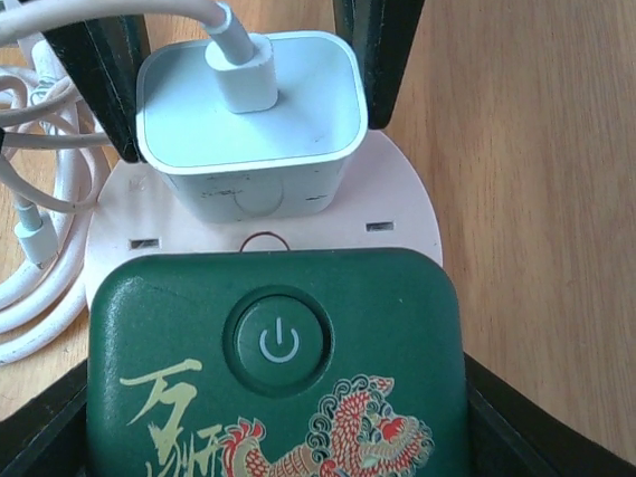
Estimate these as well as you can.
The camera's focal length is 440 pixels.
The gap from the gripper tips to the dark green socket cube is around 4 cm.
